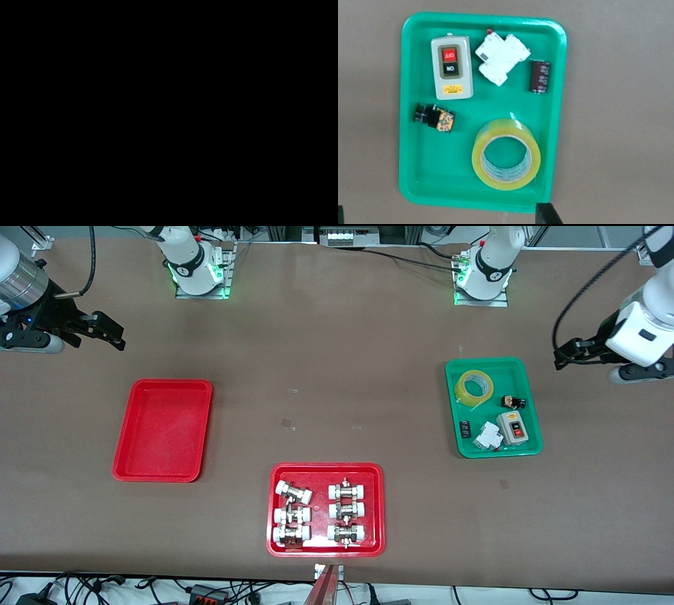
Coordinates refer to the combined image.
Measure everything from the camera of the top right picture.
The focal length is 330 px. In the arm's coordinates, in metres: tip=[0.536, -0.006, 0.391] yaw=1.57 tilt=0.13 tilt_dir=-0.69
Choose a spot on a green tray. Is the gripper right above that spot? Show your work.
Green tray: at (414, 134)
Going straight down, the gripper lands at: (473, 85)
Gap right in the picture ~ -0.106 m
Gap up in the picture ~ -0.092 m
Picture right, in the arm's axes = (cos(yaw), sin(yaw)) = (cos(1.57), sin(1.57)) = (0.001, 1.000)
Picture up, in the arm's axes = (-sin(yaw), cos(yaw)) = (-1.000, 0.001)
Move = gap right * picture right + gap up * picture up = -0.106 * (0.001, 1.000) + (-0.092) * (-1.000, 0.001) = (0.092, -0.106) m
New position = tip + move = (0.536, -0.006) + (0.092, -0.106) = (0.628, -0.112) m
Length of the move = sqrt(0.092**2 + (-0.106)**2) = 0.140 m
Lined up (within 0.02 m)? 0.140 >= 0.02, so no
